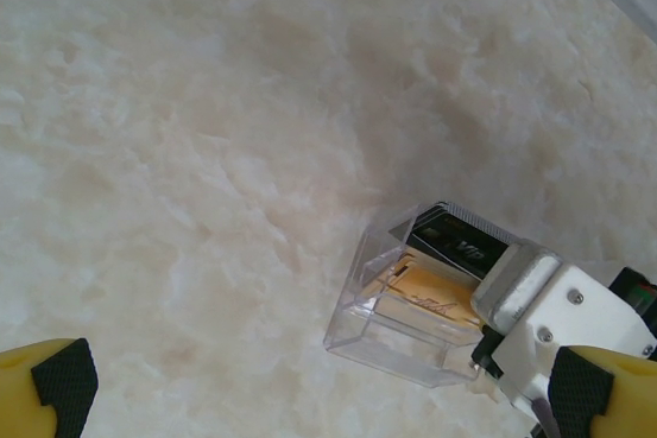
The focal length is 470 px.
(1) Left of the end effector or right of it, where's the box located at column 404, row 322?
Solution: right
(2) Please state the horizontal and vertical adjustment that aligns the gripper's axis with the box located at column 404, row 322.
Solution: 6.6 cm to the right / 18.2 cm down
